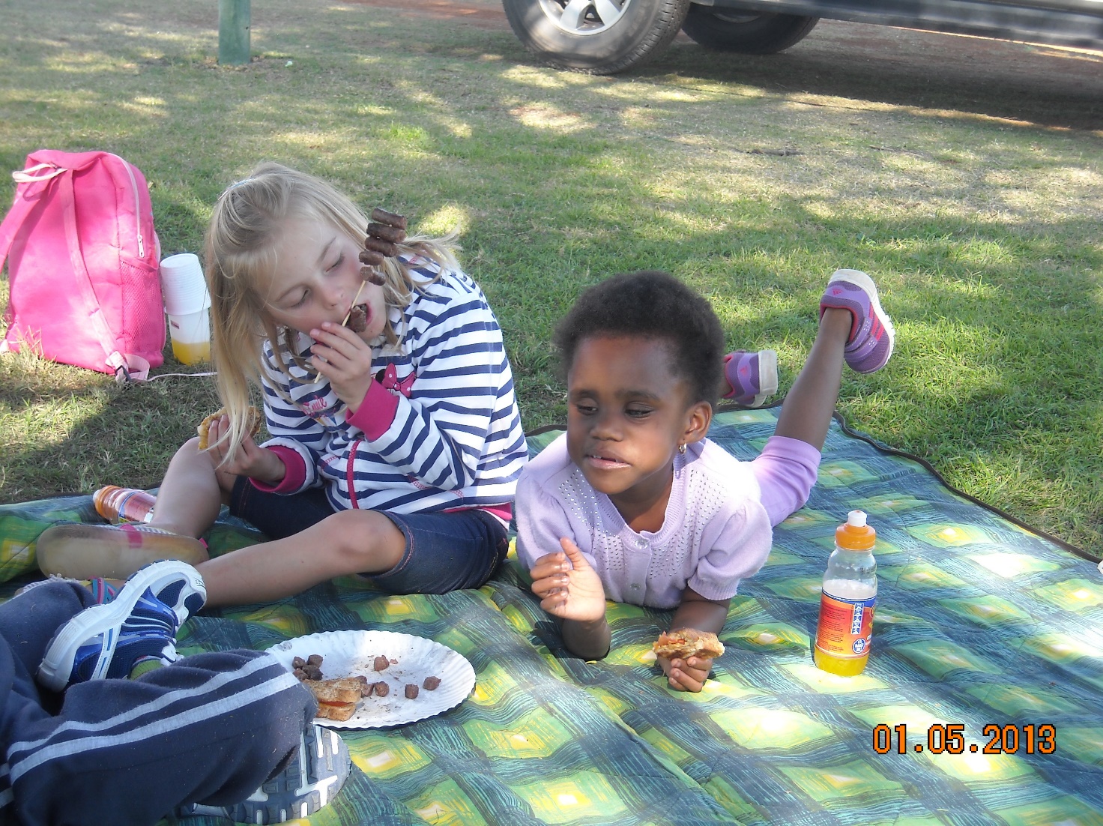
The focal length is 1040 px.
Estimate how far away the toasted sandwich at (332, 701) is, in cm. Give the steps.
Opposite edges: (303, 682), (360, 682)
Actual size ≈ 11.9 cm
Size in the image = 360 - 303 = 57 px
Depth = focal length · actual size / size in the image = 1040 · 11.9 / 57 = 217.1 cm
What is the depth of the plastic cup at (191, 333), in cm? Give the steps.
Opposite edges: (189, 313), (189, 364)
Actual size ≈ 20.2 cm
Size in the image = 364 - 313 = 51 px
Depth = focal length · actual size / size in the image = 1040 · 20.2 / 51 = 411.9 cm
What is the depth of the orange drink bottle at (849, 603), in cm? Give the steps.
Opposite edges: (859, 510), (839, 675)
Actual size ≈ 36.9 cm
Size in the image = √((859 - 839)² + (675 - 510)²) = 166 px
Depth = focal length · actual size / size in the image = 1040 · 36.9 / 166 = 231.2 cm
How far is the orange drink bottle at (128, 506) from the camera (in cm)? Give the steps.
Opposite edges: (92, 499), (153, 509)
Actual size ≈ 17.5 cm
Size in the image = √((153 - 92)² + (509 - 499)²) = 62 px
Depth = focal length · actual size / size in the image = 1040 · 17.5 / 62 = 293.5 cm
